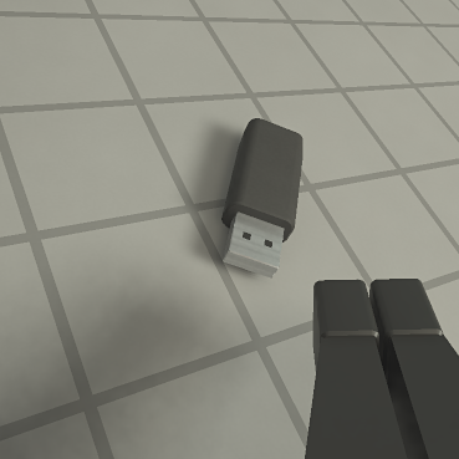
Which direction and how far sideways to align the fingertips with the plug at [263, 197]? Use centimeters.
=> 1.9 centimeters to the left
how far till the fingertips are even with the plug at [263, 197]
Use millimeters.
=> 39 millimeters
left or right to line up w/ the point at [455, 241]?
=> right
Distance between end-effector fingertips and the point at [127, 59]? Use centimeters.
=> 10.4 centimeters
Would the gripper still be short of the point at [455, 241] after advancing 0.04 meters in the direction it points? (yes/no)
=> yes
